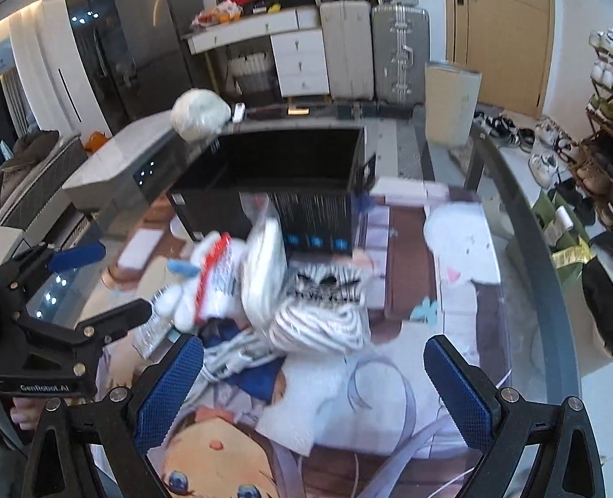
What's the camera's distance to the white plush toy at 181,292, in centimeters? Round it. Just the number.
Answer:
18
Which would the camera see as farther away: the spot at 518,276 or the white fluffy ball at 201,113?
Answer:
white fluffy ball at 201,113
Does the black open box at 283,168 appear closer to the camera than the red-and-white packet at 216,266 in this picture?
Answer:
no
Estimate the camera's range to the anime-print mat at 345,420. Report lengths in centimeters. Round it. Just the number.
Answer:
15
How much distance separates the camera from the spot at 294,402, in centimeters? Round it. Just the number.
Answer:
14
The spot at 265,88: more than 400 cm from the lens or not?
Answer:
no
